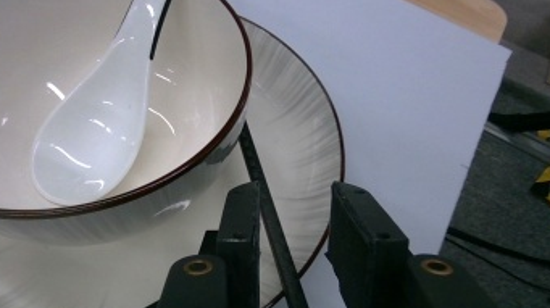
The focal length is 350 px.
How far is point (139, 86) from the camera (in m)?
0.137
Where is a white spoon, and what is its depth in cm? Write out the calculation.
Position in the image: (97, 134)
Edges: (77, 86), (142, 135)
Size in the image = √((142 - 77)² + (135 - 86)²) = 81 px
Real size ≈ 3.4 cm
Depth = focal length · real size / size in the image = 350 · 3.4 / 81 = 14.7 cm
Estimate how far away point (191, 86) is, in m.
0.147
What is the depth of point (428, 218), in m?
0.177
